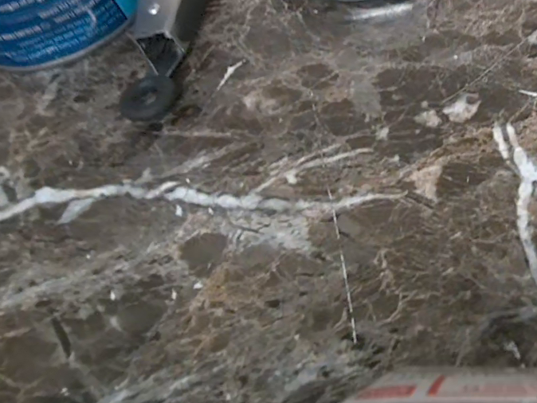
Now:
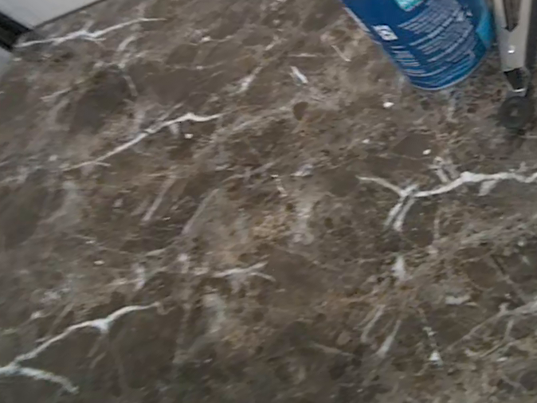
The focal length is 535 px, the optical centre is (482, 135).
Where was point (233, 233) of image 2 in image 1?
out of view
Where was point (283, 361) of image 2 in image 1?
out of view
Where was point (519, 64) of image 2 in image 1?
[164, 30]
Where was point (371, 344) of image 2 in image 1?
out of view
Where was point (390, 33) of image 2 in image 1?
out of view
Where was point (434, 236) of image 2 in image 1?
out of view
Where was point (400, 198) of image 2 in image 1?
out of view
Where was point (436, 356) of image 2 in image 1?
out of view
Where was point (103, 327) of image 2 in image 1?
out of view
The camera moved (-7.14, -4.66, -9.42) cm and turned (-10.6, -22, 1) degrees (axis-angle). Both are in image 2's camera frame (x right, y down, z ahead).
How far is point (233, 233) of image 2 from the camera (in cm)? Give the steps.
Same point in image 1: out of view, so can't triangulate
Depth: about 41.4 cm
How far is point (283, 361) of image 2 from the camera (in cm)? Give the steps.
Same point in image 1: out of view, so can't triangulate
Depth: about 35.1 cm
